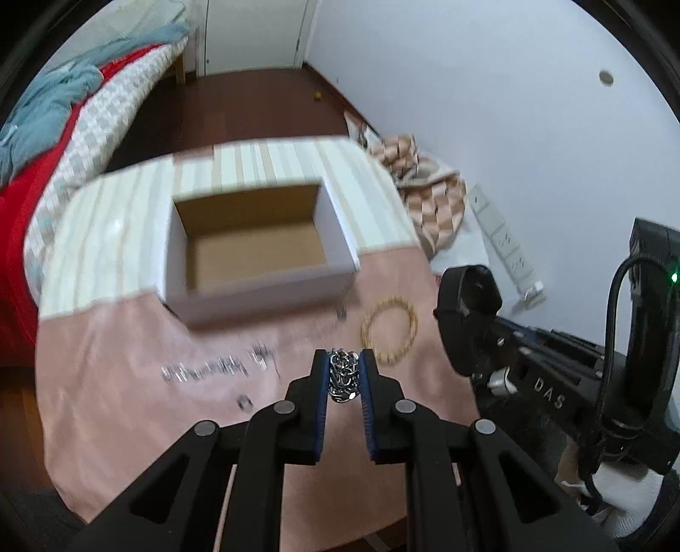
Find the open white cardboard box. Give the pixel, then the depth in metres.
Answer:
(255, 255), 0.293 metres

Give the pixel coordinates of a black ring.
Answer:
(243, 402)

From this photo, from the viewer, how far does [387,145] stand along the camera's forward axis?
0.734 metres

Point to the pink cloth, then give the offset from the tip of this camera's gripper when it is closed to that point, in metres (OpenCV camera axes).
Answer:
(128, 361), offset (-0.230, 0.044, 0.072)

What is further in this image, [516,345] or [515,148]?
[515,148]

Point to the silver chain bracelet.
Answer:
(344, 378)

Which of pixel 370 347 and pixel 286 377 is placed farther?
pixel 370 347

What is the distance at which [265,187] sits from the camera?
0.262 metres

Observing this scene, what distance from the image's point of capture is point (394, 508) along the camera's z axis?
0.201 meters

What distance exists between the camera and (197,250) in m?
0.276

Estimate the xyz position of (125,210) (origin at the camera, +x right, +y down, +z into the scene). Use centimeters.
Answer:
(-32.0, -11.6, 27.3)

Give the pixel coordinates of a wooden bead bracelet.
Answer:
(389, 331)

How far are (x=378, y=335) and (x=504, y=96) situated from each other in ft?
2.673

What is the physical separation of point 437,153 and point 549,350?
969mm

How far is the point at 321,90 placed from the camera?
147.5 cm

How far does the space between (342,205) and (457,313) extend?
26.0 centimetres

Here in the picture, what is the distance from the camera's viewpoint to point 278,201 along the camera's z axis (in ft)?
0.941

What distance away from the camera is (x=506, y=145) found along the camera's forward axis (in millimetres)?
592

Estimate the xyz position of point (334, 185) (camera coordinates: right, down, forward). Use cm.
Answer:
(-1.1, -15.8, 37.8)

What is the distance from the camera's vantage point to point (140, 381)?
0.651 ft

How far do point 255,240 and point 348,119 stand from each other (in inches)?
32.93
